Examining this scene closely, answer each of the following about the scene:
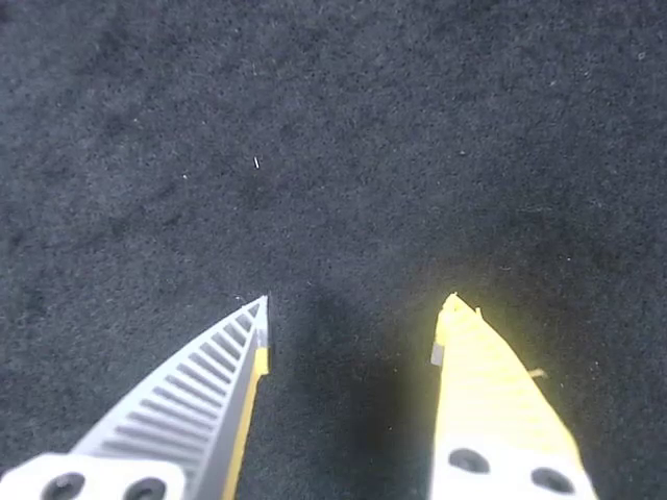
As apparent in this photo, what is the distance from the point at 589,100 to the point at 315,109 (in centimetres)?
8.9

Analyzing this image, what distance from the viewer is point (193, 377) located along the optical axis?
95 mm

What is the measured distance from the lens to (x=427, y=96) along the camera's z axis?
0.148m

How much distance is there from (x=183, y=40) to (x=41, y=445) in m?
0.128

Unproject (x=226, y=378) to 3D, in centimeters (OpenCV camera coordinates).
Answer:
(-1.9, 2.7, 9.7)

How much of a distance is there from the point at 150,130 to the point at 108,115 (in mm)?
12

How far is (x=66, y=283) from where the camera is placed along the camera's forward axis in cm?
14.1

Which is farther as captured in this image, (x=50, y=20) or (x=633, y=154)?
(x=633, y=154)

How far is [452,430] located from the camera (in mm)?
82

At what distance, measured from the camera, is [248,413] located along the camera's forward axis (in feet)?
0.327

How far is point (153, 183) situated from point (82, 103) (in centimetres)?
3.0

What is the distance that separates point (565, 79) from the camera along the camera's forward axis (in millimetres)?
152

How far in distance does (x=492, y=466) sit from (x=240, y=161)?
10.5cm

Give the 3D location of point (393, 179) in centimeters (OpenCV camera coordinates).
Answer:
(2.3, -2.0, 14.8)

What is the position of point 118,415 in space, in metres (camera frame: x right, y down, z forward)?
(-0.036, 0.030, 0.084)

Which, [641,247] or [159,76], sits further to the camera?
[641,247]

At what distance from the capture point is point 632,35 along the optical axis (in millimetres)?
153

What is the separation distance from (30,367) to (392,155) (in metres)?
0.126

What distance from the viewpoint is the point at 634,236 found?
0.159 m

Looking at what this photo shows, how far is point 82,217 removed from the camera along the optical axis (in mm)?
140
